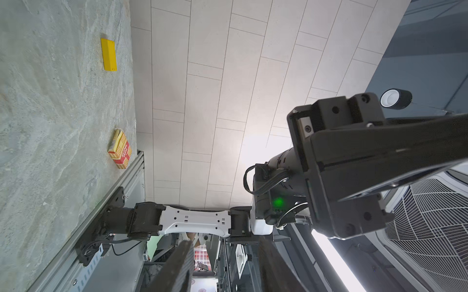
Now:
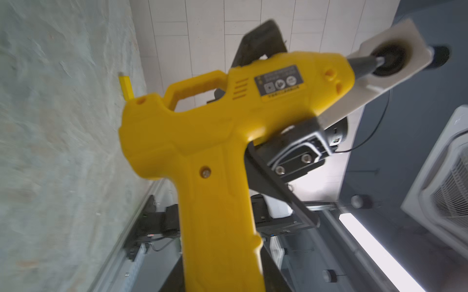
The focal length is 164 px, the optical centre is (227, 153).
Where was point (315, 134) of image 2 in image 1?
moved
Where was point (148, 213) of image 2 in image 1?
[113, 208]
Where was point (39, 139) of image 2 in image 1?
out of view
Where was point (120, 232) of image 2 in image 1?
[72, 229]
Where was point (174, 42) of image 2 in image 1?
[172, 21]
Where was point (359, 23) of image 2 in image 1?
[357, 50]
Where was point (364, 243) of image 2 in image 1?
[333, 260]
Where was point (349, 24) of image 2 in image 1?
[347, 48]
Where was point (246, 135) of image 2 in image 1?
moved
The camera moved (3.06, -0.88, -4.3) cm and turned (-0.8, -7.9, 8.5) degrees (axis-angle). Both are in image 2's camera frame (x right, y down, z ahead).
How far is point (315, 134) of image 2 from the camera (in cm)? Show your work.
In image 1: it moved, so can't triangulate
Estimated depth ≈ 9.6 cm
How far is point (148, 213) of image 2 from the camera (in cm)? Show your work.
In image 1: (113, 208)
Lens distortion: small
With the camera's turn undone = (113, 208) rotated by (0.8, 7.9, -8.5) degrees = (152, 215)
Shift in x = 152 − 148 = 4 px, too small to triangulate
Estimated depth ≈ 49.7 cm
